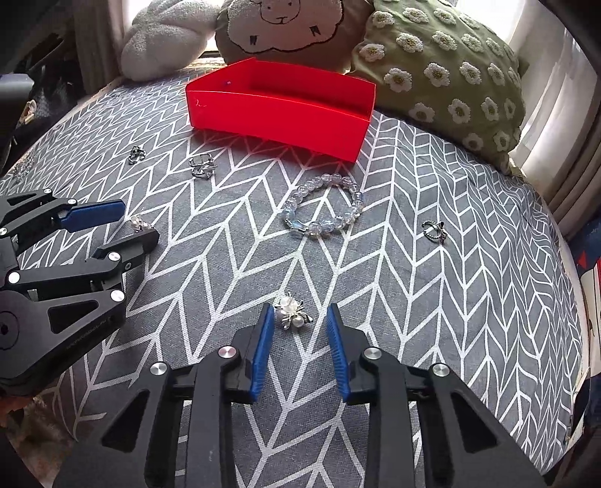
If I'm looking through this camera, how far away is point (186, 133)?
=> Approximately 23 centimetres.
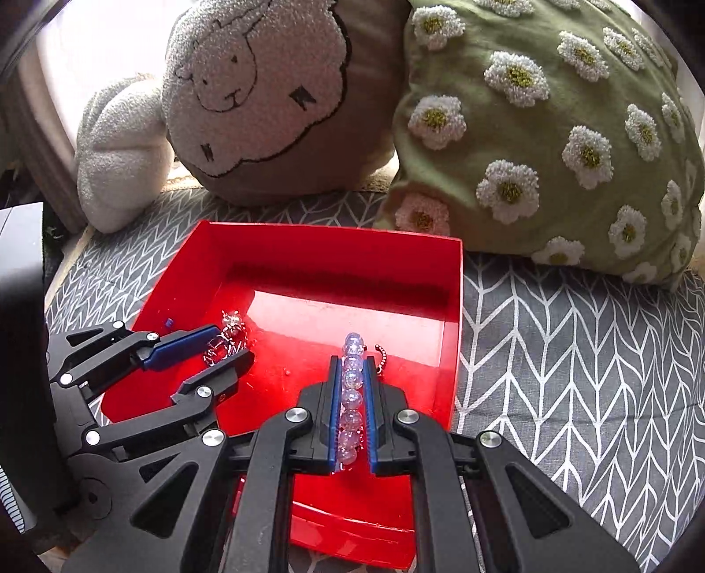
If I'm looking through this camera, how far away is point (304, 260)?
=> Approximately 21 centimetres.
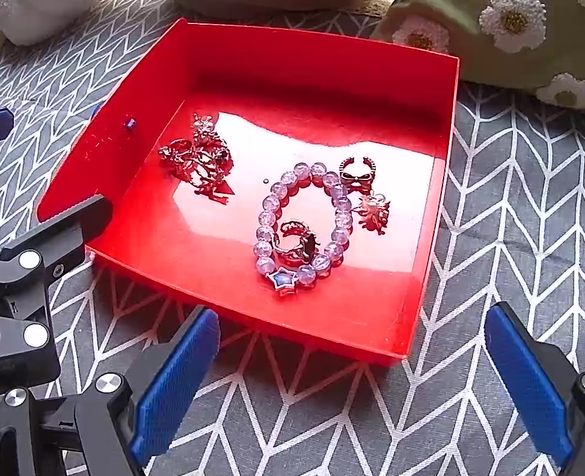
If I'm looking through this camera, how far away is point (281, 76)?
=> Approximately 25 centimetres.
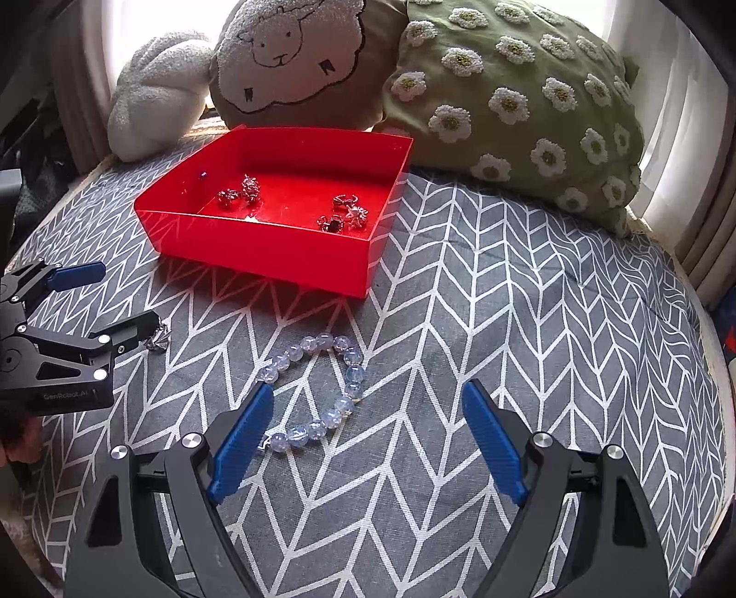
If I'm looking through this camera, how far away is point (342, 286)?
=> Approximately 18 centimetres.
